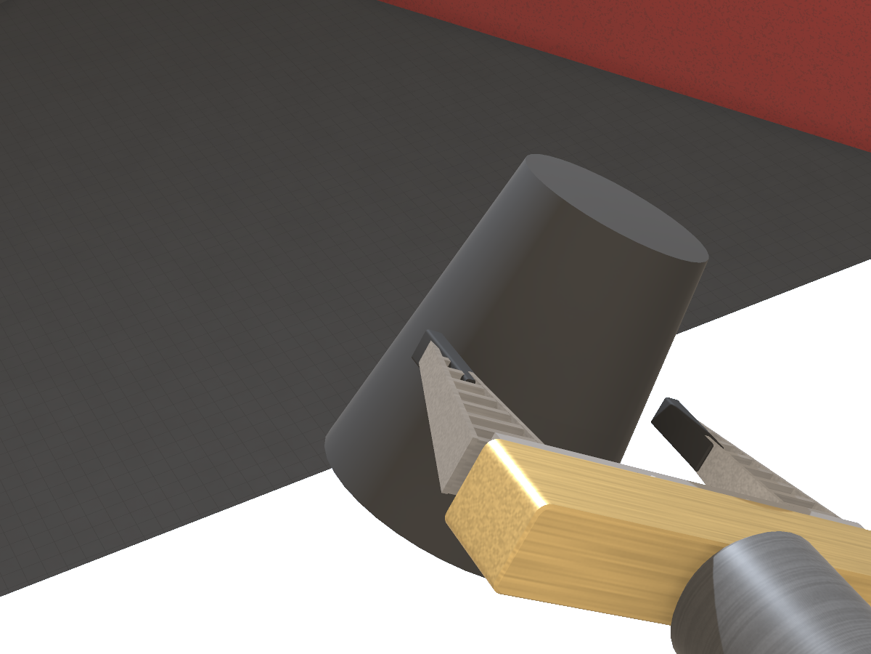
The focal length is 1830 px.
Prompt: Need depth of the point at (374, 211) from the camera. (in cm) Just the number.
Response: 265.1

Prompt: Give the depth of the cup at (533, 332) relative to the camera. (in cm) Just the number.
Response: 49.8

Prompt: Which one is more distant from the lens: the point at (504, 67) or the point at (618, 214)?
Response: point at (504, 67)

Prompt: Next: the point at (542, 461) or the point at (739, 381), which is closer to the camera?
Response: point at (542, 461)

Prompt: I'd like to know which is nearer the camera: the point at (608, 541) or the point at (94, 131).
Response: point at (608, 541)

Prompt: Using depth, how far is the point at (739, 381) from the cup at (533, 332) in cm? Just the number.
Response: 48.9

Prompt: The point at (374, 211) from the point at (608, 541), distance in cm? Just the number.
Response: 224.6

